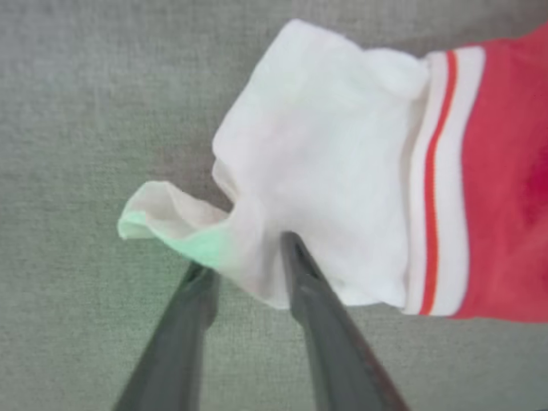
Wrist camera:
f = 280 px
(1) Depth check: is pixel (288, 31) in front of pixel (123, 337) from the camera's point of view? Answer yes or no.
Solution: yes
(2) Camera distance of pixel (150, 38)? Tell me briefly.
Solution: Maybe 100 millimeters.
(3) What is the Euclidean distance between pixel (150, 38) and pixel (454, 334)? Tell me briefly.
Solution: Roughly 204 millimeters in a straight line.
